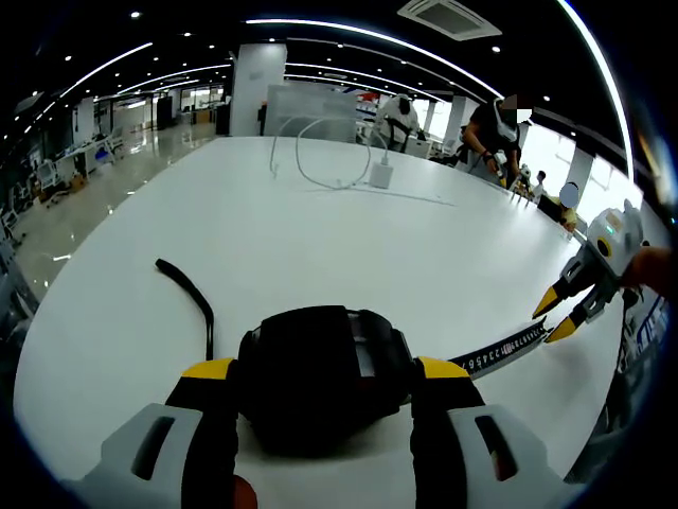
Quick one: depth of the point at (227,79) (inches)? Return JSON.
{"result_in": 150.4}
How far is the point at (233,160) from me, looking through this camera (inches)? Return JSON.
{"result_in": 21.4}
Depth estimate for the case seen at (323,371), please. (Unit: inches) Return JSON.
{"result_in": 2.8}
Estimate the distance between the camera and the point at (290,279). (Unit: inches) Return JSON.
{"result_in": 9.0}
Is the point at (167,130) nearer to the point the photo was taken from than the point at (440,205)? Return JSON.
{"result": false}
What distance separates the point at (225,367) from the camera (inches)? Return JSON.
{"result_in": 3.4}
